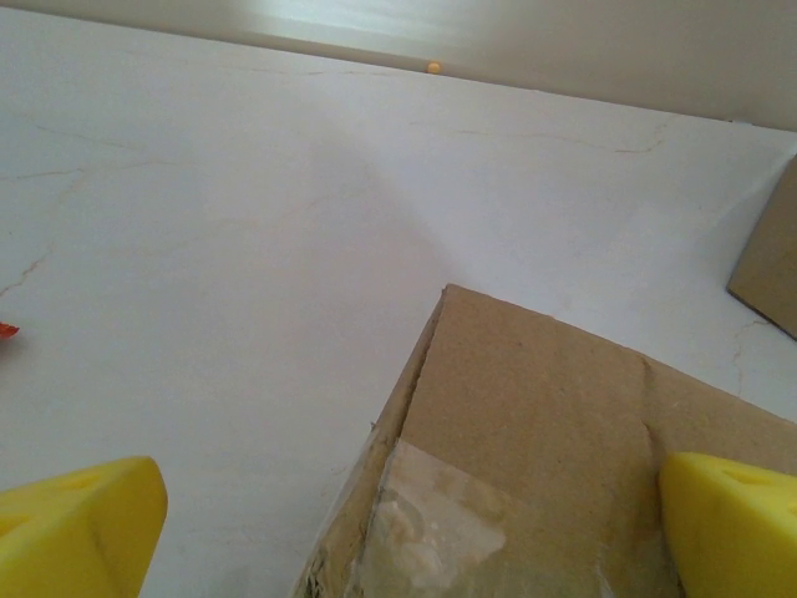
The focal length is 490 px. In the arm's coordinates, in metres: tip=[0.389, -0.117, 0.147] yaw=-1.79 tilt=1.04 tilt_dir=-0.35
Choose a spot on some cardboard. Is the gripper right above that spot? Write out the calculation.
Cardboard: pixel (524, 435)
Going straight down, the gripper lands at: (407, 480)
Error right in the picture ≈ 0.022 m
Error up in the picture ≈ 0.008 m
Picture right, in the arm's axes = (cos(yaw), sin(yaw)) = (cos(-1.79), sin(-1.79)) = (-0.217, -0.976)
Picture up, in the arm's axes = (-sin(yaw), cos(yaw)) = (0.976, -0.217)
Move = error right * picture right + error up * picture up = 0.022 * (-0.217, -0.976) + 0.008 * (0.976, -0.217) = (0.003, -0.023) m
New position = tip + move = (0.389, -0.117) + (0.003, -0.023) = (0.392, -0.140) m
Distance to move = sqrt(0.003^2 + (-0.023)^2) = 0.023 m
Lined up (within 0.02 m)? 0.023 >= 0.02, so no
